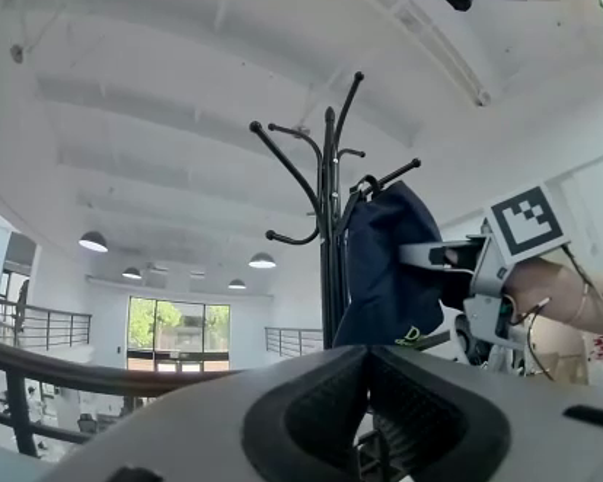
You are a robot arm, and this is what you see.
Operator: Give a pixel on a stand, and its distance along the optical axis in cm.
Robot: [328, 197], 46 cm
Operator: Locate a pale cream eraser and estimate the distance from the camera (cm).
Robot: Not in the image.
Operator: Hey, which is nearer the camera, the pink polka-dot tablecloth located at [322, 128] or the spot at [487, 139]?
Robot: Not in view.
